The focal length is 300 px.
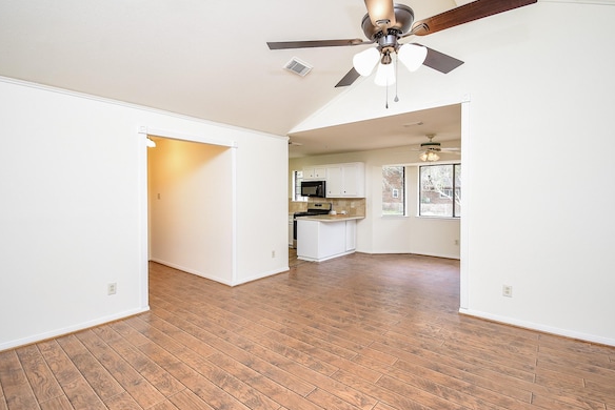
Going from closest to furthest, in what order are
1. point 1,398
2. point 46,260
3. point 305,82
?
point 1,398 < point 46,260 < point 305,82

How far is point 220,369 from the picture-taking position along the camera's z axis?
7.58ft

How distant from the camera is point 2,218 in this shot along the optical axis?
8.38ft

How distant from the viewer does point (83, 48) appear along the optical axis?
2.45 metres

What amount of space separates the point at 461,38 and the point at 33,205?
456 cm

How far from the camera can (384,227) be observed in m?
6.80

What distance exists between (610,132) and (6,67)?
5189 millimetres

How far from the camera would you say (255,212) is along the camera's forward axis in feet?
15.6

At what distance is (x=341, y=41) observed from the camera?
1.91m

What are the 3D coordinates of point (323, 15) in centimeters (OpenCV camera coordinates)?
(15, -176, 272)

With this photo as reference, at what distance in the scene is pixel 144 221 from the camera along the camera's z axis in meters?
3.43

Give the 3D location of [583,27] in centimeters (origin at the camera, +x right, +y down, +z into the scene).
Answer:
(249, -160, 267)

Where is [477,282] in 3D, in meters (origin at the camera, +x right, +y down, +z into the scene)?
(1.86, 0.85, 3.29)

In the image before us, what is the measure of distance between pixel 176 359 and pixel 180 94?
8.85ft

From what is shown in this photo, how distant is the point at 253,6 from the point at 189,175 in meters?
3.24

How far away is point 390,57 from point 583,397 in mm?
2602

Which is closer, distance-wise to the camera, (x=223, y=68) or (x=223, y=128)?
(x=223, y=68)

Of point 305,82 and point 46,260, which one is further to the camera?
point 305,82

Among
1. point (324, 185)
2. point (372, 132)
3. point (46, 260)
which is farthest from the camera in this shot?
point (324, 185)

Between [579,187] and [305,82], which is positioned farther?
[305,82]

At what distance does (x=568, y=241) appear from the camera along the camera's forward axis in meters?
2.83

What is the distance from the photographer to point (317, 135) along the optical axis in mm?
5066

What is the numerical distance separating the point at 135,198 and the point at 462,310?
3897 millimetres
